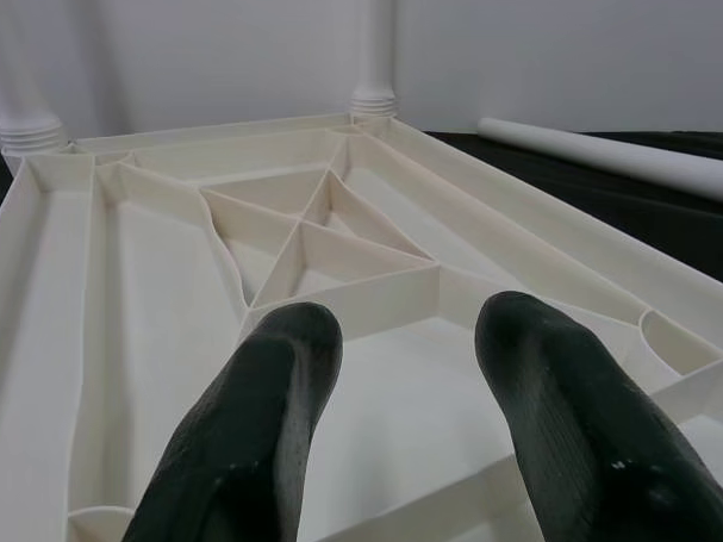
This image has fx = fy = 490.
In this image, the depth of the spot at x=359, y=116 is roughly 526 mm.
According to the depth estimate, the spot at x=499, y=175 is 371 mm from the camera.
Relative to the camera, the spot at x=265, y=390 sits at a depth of 65 mm.
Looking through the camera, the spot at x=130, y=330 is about 250 mm away.
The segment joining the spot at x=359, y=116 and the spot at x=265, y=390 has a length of 498 mm.
